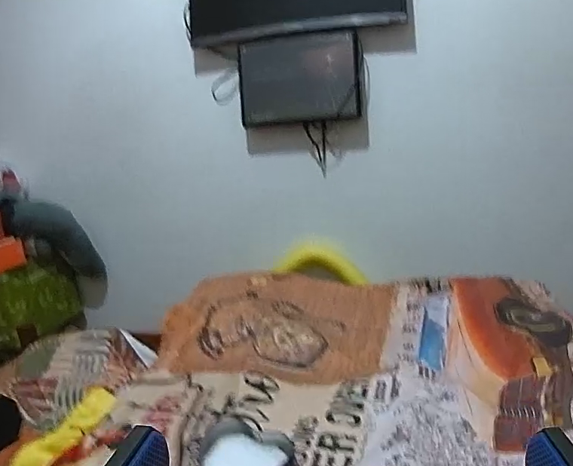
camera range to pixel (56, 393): 1.03 metres
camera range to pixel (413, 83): 1.45 metres
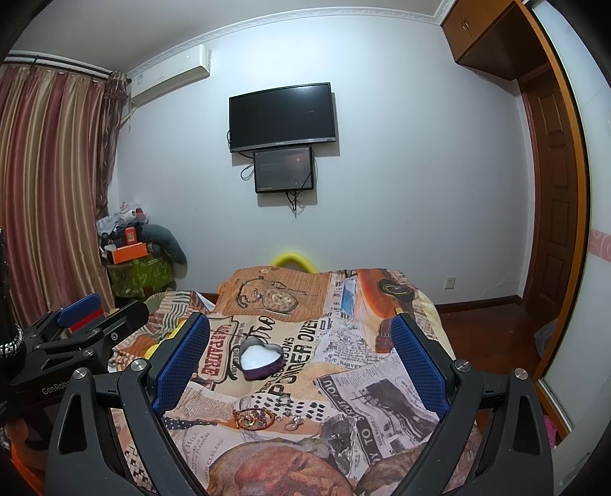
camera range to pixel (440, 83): 1.20 metres
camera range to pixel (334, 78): 1.34 metres
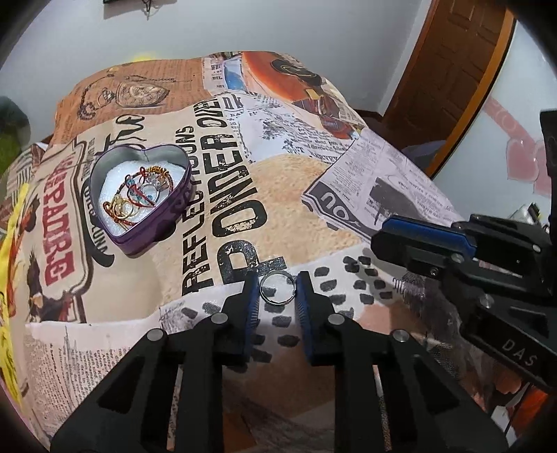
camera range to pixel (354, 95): 1.60 metres
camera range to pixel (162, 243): 0.16 metres
